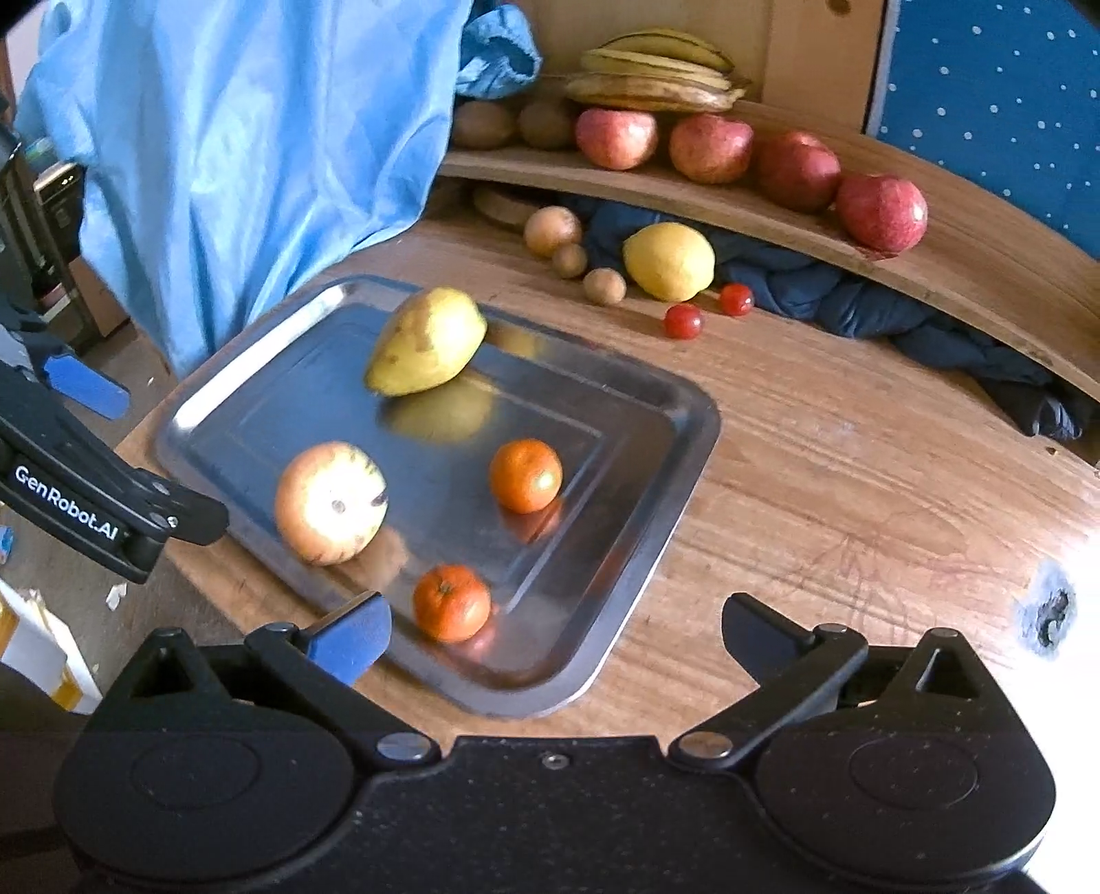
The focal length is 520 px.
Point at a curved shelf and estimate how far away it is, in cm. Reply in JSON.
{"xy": [963, 255], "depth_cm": 29.1}
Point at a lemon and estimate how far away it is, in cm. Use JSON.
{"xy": [669, 262], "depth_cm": 31.0}
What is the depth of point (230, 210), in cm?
30.3
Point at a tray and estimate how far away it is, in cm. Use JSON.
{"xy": [661, 441], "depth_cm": 25.9}
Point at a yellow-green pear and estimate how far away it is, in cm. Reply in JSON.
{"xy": [428, 342], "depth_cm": 25.3}
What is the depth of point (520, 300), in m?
0.35
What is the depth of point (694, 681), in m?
0.18
